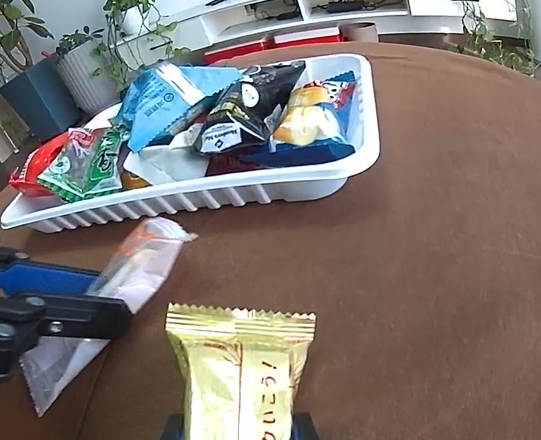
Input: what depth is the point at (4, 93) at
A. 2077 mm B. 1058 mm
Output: A.
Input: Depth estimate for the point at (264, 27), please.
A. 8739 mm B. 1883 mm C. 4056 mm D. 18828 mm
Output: B.
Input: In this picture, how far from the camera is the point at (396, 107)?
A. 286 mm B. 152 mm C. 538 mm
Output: A.
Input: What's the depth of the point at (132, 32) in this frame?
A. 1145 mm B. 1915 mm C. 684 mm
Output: B.
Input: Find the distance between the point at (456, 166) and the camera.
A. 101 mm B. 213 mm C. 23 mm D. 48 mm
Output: B.
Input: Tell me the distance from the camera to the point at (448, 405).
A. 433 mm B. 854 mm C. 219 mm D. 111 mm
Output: D.
